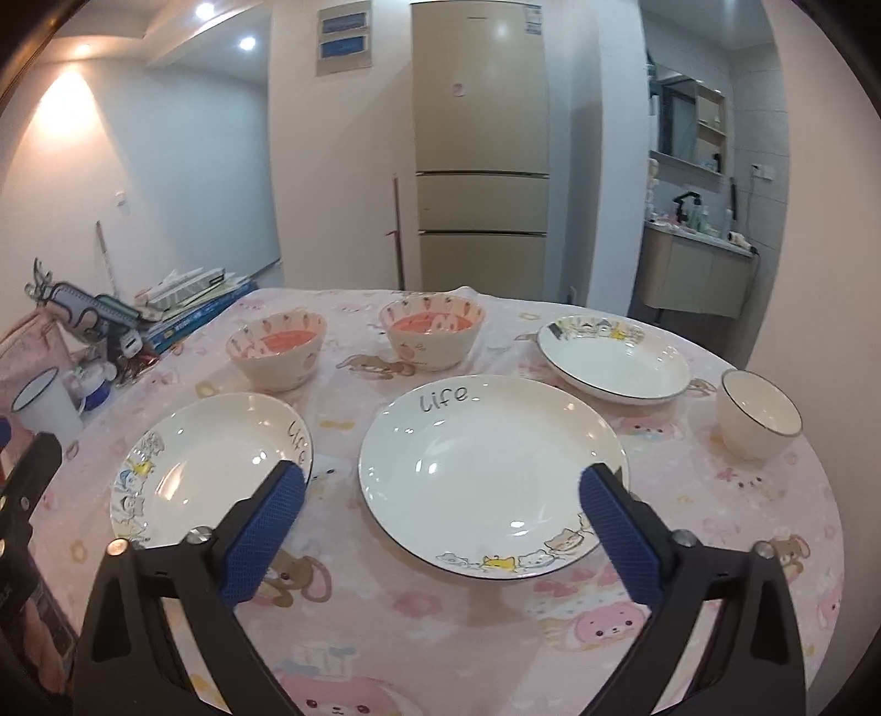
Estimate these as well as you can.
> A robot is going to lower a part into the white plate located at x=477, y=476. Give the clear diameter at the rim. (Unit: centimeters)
19
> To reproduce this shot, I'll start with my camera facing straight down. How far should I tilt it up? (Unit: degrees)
59
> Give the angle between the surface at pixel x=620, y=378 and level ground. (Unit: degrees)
1
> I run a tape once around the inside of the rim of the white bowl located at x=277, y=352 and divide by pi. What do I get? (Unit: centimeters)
12
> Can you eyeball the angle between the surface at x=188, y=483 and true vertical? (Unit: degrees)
88
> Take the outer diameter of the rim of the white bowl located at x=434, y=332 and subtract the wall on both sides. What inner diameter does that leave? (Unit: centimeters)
11
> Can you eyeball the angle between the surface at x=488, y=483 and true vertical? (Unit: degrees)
89
